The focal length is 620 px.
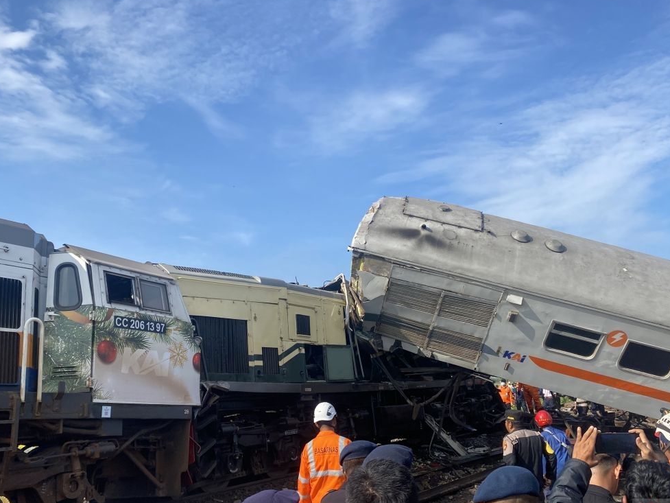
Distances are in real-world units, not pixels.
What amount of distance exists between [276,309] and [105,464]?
4.15m

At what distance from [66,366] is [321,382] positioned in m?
5.08

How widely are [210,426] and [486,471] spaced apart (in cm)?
521

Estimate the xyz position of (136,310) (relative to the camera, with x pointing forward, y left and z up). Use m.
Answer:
(8.13, 2.58, -0.77)

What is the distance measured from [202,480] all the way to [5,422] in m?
3.74

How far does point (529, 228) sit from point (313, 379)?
4910 millimetres

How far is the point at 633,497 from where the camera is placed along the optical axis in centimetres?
250

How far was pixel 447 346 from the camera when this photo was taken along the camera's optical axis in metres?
10.8

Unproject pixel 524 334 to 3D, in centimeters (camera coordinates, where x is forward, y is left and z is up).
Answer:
(1033, -315, -138)

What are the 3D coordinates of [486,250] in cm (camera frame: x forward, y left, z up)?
(1060, -258, 2)

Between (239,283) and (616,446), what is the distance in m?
8.12

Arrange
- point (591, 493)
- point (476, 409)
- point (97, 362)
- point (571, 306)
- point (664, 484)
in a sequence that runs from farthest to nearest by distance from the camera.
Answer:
1. point (476, 409)
2. point (571, 306)
3. point (97, 362)
4. point (591, 493)
5. point (664, 484)

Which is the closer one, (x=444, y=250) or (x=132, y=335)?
(x=132, y=335)

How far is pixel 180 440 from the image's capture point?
851cm

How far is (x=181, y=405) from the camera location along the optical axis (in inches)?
330

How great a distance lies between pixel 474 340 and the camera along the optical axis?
10.6 metres

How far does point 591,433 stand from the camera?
11.1ft

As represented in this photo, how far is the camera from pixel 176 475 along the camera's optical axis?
8.43m

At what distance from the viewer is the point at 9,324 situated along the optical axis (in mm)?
7246

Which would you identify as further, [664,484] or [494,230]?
[494,230]

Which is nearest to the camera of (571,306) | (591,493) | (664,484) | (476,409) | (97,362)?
(664,484)

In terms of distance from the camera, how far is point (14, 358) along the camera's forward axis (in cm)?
721
